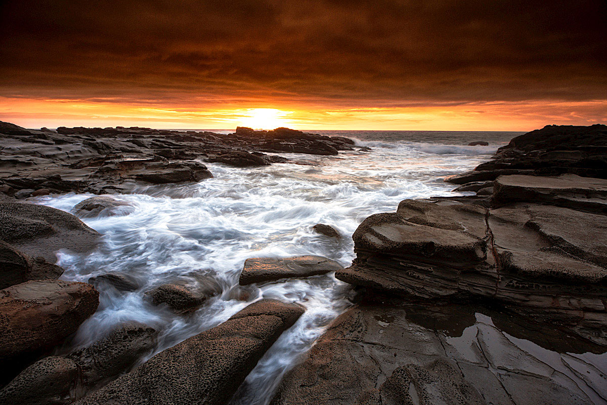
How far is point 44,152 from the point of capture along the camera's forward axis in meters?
10.6

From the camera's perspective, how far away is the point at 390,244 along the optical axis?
291cm

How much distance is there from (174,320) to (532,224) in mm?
4559

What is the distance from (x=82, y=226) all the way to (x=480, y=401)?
5.77 metres

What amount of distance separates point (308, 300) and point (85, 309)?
2.23 metres

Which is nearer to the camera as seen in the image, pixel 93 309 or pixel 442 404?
pixel 442 404

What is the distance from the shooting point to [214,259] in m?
4.30

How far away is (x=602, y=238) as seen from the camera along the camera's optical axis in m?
3.12

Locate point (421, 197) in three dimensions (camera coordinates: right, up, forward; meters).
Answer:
(3.38, 0.14, 7.68)

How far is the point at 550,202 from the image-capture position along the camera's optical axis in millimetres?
4410

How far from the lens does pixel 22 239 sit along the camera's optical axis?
12.3 ft

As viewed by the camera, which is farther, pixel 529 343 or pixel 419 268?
pixel 419 268

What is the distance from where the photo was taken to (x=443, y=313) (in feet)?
8.19

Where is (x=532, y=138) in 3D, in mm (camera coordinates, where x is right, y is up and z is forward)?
(17816, 4970, 20812)

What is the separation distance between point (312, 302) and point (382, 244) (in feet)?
3.42

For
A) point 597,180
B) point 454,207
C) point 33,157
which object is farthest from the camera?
point 33,157

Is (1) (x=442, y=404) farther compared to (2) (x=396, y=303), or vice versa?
(2) (x=396, y=303)

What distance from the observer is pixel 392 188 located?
941cm

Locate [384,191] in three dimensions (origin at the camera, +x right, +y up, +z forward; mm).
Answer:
(2701, 362, 8914)

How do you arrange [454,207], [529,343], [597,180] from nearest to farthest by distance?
[529,343] → [454,207] → [597,180]

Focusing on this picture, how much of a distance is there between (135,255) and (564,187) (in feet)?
24.2

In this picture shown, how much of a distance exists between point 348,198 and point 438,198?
3.26 metres

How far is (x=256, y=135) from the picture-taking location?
3628 cm
